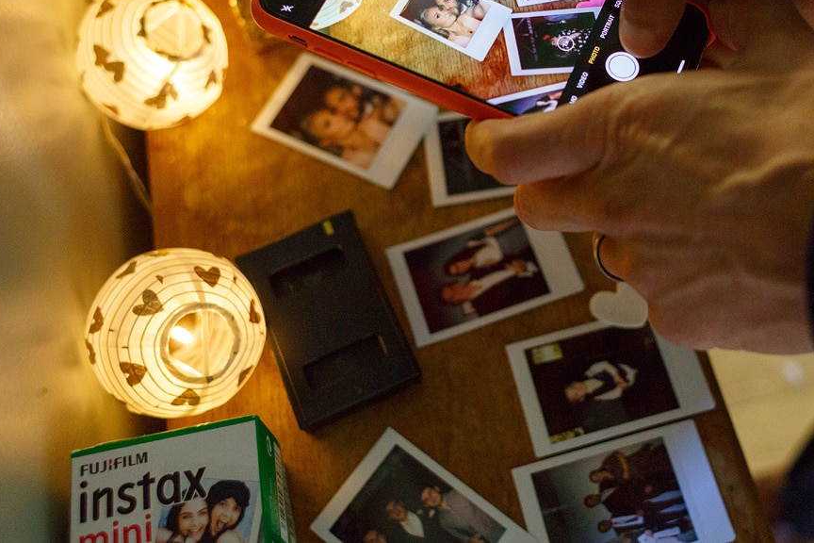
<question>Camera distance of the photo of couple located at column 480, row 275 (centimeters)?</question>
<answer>38.7</answer>
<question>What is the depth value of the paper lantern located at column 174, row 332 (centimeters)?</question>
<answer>33.5</answer>
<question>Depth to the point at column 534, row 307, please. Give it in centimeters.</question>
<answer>38.0</answer>
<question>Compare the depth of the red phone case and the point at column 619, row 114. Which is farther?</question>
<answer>red phone case</answer>
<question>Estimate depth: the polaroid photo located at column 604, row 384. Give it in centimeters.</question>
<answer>36.4</answer>
